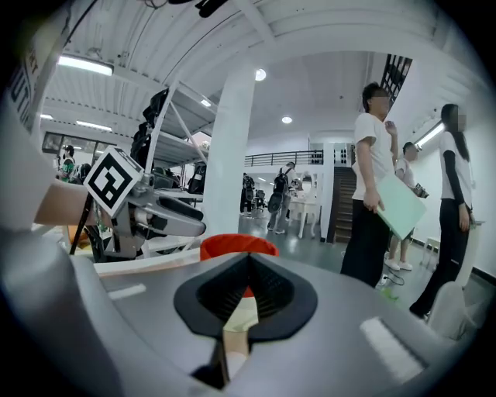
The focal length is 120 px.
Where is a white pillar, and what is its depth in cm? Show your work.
Location: (232, 170)
Endpoints: (210, 146), (246, 151)
Size in pixels = √((246 − 210)² + (151 − 146)²) = 36 px
True size ≈ 31.0 cm
Depth = focal length × true size / size in pixels = 120 × 31.0 / 36 = 103.3 cm
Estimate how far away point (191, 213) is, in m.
0.24
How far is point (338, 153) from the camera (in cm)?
531.3
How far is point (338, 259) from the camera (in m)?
1.37
